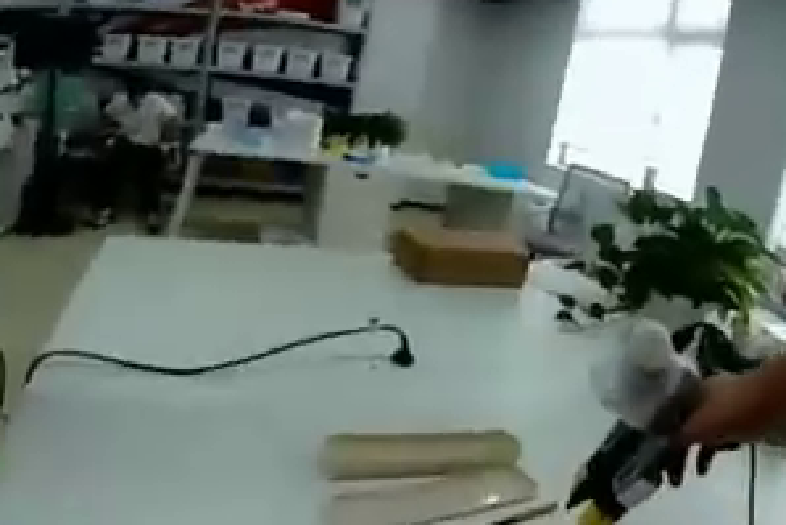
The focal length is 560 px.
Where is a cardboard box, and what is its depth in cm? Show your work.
Location: (447, 257)
Edge pixels: (390, 250), (529, 263)
Size in pixels = √((529 - 390)² + (263 - 250)²) = 140 px
Real size ≈ 33.9 cm
Depth = focal length × real size / size in pixels = 560 × 33.9 / 140 = 135.6 cm
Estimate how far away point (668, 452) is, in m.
0.411
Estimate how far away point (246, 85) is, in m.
5.530
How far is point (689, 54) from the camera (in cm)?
336.4
